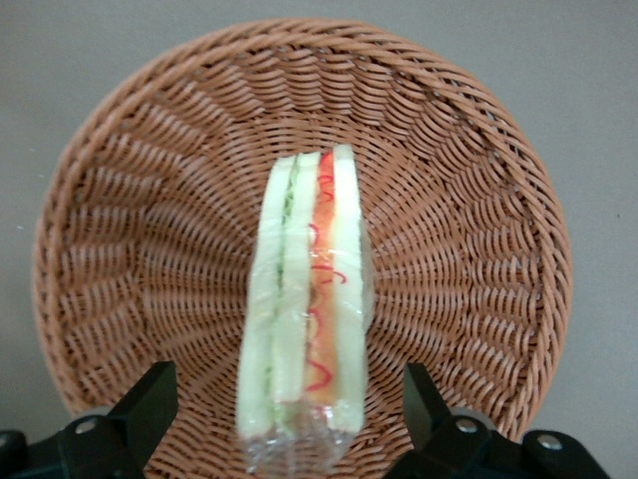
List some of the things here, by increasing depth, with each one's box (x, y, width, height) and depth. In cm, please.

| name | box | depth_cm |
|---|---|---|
| wrapped sandwich | [236, 145, 137, 333] | 14.2 |
| brown wicker basket | [34, 19, 537, 459] | 24.9 |

